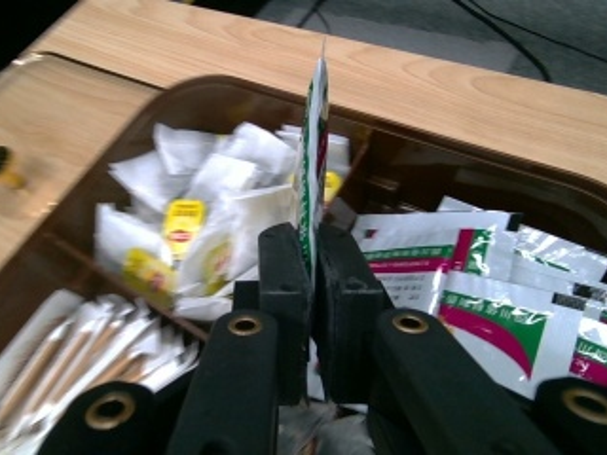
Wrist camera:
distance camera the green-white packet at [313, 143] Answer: 9.5 centimetres.
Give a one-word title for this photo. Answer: Sachets
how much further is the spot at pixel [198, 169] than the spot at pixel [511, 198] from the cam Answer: 3.9 centimetres.
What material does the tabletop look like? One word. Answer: Wood
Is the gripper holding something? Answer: Yes, the gripper is holding a thin packet upright.
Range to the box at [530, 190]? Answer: 18.4 centimetres.
